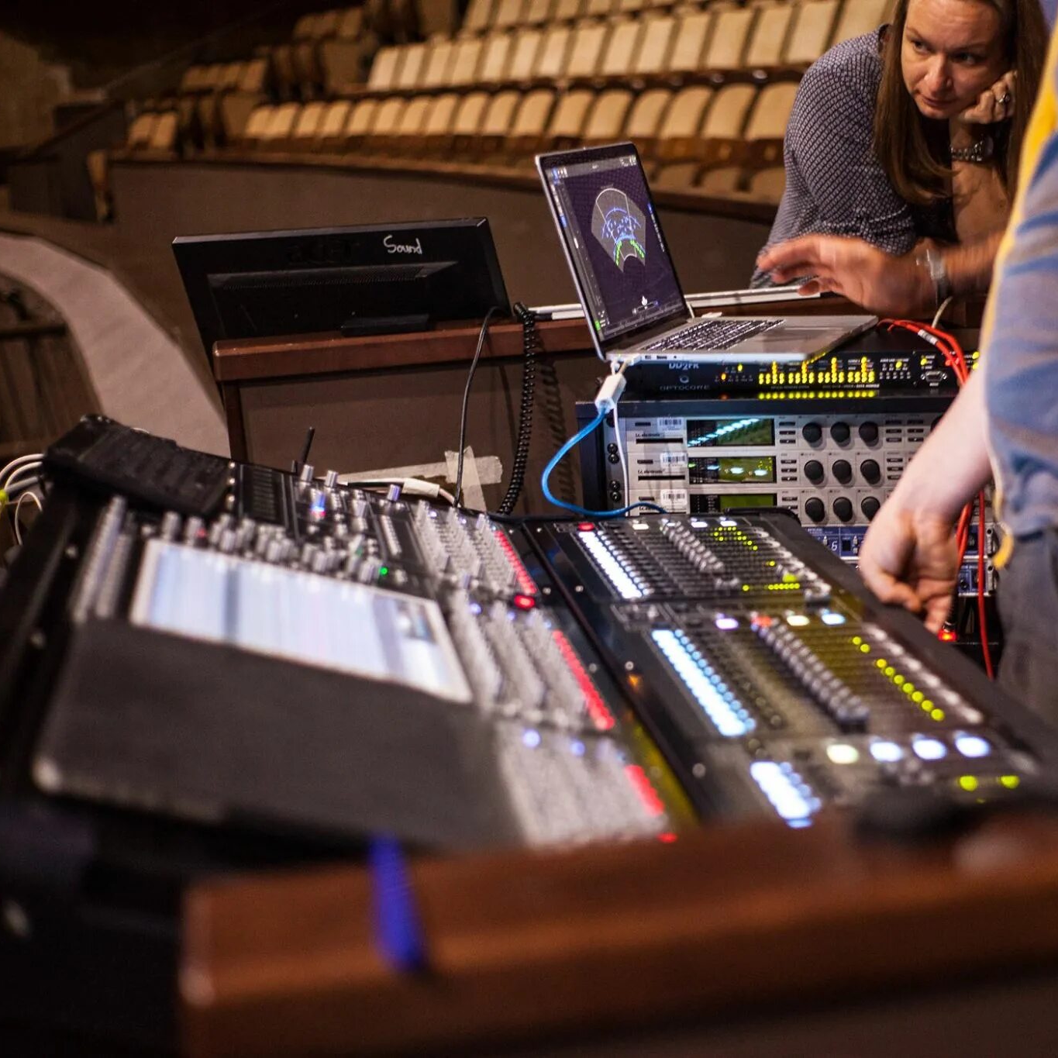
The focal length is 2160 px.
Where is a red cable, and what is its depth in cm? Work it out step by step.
Pixel: (980, 597)
Endpoints: (979, 494), (990, 677)
Span in pixels = sqrt((990 - 979)**2 + (677 - 494)**2) = 183 px
True span ~ 22.6 cm
Depth = focal length * true span / span in pixels = 2160 * 22.6 / 183 = 266.8 cm
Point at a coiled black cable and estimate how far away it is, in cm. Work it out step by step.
Pixel: (527, 404)
Endpoints: (509, 513), (532, 311)
Span in pixels = sqrt((532 - 509)**2 + (513 - 311)**2) = 203 px
True span ~ 28.7 cm
Depth = focal length * true span / span in pixels = 2160 * 28.7 / 203 = 305.4 cm
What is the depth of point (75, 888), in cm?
168.7
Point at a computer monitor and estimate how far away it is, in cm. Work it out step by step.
Pixel: (339, 278)
Endpoints: (187, 287), (498, 271)
Span in pixels = sqrt((498 - 187)**2 + (287 - 271)**2) = 311 px
True span ~ 44.7 cm
Depth = focal length * true span / span in pixels = 2160 * 44.7 / 311 = 310.5 cm
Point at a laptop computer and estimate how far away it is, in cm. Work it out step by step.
Pixel: (649, 273)
Endpoints: (538, 175), (801, 359)
Span in pixels = sqrt((801 - 538)**2 + (359 - 175)**2) = 321 px
True span ~ 44.8 cm
Depth = focal length * true span / span in pixels = 2160 * 44.8 / 321 = 301.5 cm
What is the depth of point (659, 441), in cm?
284.1
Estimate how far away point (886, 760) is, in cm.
190.9
